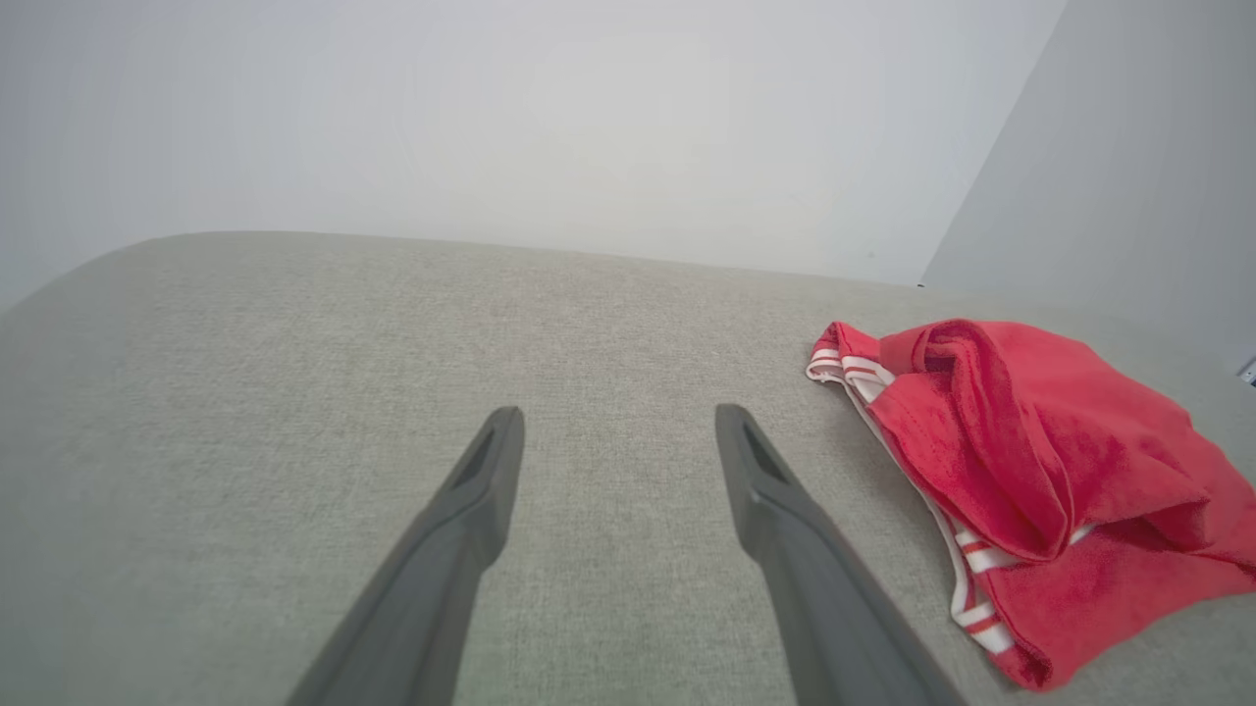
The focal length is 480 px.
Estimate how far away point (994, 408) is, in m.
0.200
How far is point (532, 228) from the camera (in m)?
0.607
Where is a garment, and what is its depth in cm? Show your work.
Location: (1039, 489)
Edges: (962, 318), (1146, 625)
Span in the image = √((1146 - 962)² + (625 - 318)²) = 358 px
Physical span ≈ 14.4 cm
Depth = focal length · physical span / span in the image = 480 · 14.4 / 358 = 19.3 cm
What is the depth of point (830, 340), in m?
0.291
